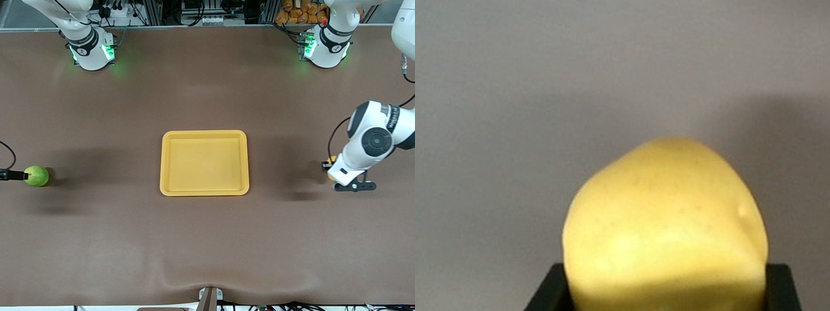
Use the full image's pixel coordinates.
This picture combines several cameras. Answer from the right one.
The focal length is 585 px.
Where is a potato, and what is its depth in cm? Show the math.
Location: (665, 214)
Endpoints: (572, 295), (763, 295)
Size in the image = 763 - 572 = 191 px
Real size ~ 4.3 cm
Depth = focal length * real size / size in the image = 585 * 4.3 / 191 = 13.2 cm
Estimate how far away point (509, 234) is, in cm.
23.7
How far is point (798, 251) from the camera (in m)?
0.222
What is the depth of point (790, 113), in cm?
20.7
